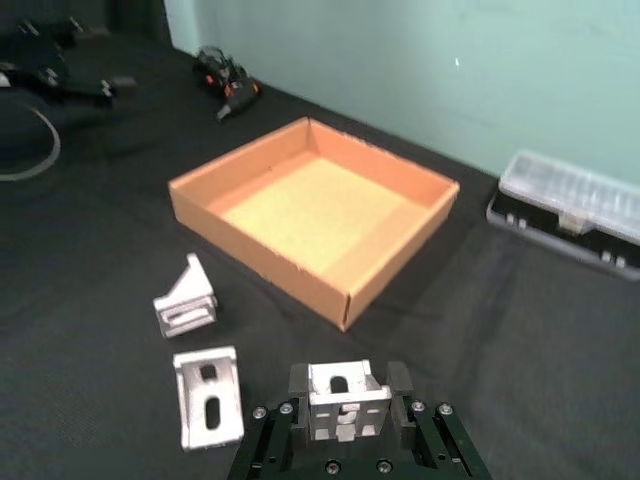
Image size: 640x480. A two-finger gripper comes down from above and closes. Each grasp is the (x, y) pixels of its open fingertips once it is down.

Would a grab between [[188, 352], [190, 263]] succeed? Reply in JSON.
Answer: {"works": true}

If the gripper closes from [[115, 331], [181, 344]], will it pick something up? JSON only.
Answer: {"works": false, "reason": "slips"}

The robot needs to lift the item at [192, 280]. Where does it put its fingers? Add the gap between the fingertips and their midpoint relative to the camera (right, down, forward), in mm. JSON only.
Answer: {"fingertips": [[144, 327], [222, 296]], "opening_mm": 59, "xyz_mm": [-99, 52, 291]}

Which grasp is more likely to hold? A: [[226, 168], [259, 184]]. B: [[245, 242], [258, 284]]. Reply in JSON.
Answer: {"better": "A", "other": "slips"}

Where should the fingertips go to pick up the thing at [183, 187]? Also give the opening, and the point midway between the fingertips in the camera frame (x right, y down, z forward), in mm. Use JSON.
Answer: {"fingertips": [[390, 239], [435, 258]], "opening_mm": 45, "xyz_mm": [86, 7, 365]}

